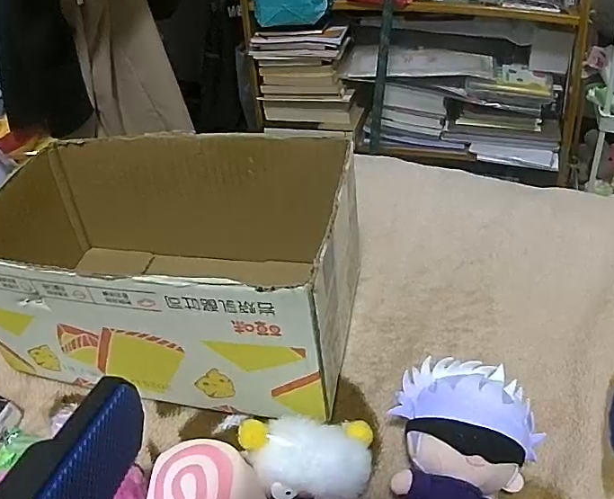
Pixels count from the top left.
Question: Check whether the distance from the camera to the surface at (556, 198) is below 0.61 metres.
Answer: yes

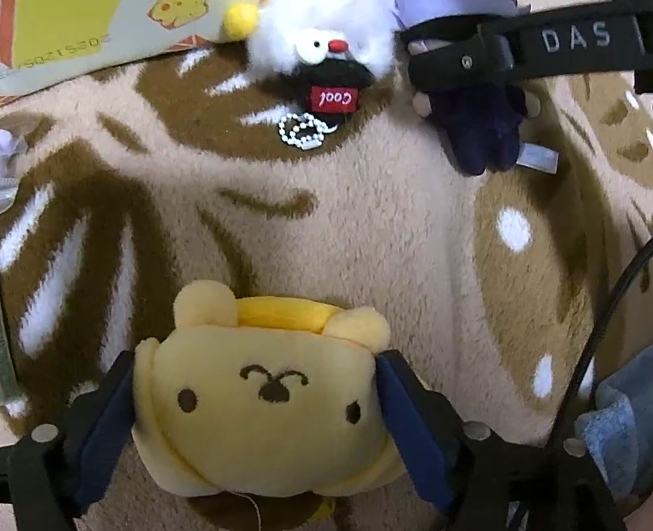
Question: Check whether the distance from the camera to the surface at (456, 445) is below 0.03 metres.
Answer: no

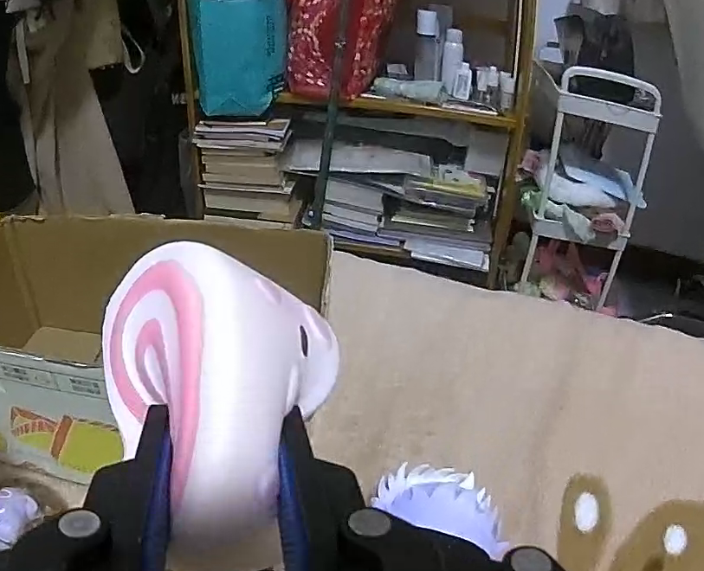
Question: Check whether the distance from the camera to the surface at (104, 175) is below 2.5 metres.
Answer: yes

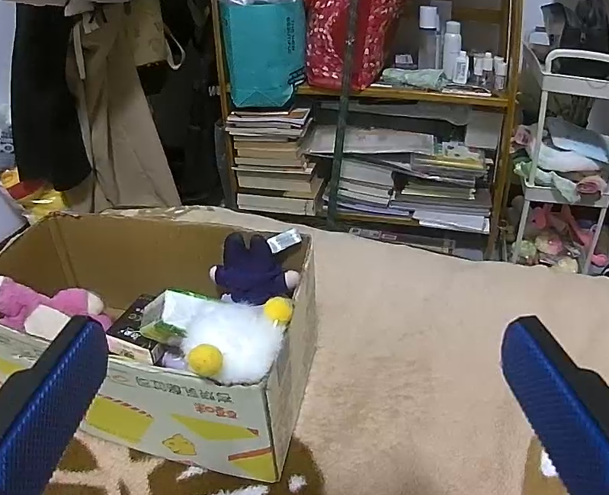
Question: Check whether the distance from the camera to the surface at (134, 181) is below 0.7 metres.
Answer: no

